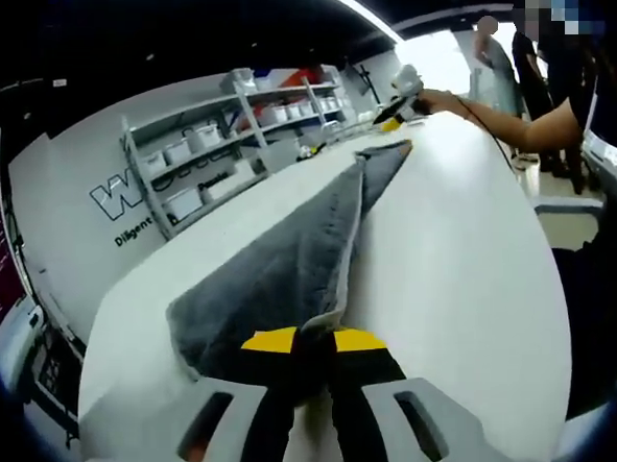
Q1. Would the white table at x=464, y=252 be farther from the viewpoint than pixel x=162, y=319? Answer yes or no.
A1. No

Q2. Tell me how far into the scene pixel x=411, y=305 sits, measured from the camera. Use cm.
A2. 13.8 cm

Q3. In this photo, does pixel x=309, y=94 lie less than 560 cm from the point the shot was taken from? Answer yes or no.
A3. Yes

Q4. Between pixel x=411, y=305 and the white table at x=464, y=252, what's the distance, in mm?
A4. 69 mm

